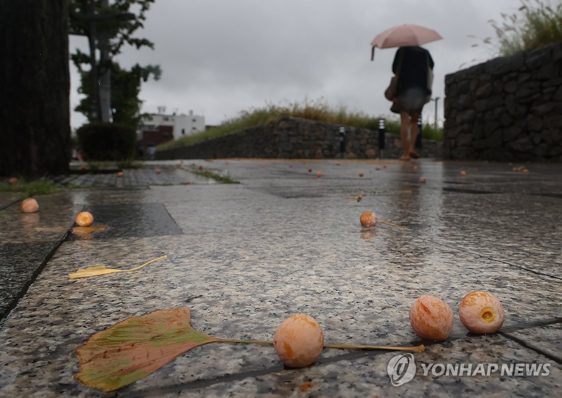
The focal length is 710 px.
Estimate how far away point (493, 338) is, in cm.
32.4
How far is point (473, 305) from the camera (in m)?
0.328
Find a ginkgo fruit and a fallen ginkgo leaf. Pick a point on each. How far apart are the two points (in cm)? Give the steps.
Ginkgo fruit: at (298, 341), depth ≈ 29.5 cm
Fallen ginkgo leaf: at (152, 346), depth ≈ 31.2 cm
Offset across the image ≈ 6.4 cm
Depth offset = 31.2 - 29.5 = 1.7 cm
Straight-line distance = √(offset across the image² + depth offset²) = √(6.4² + 1.7²) = 6.6 cm
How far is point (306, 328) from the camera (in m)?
0.299
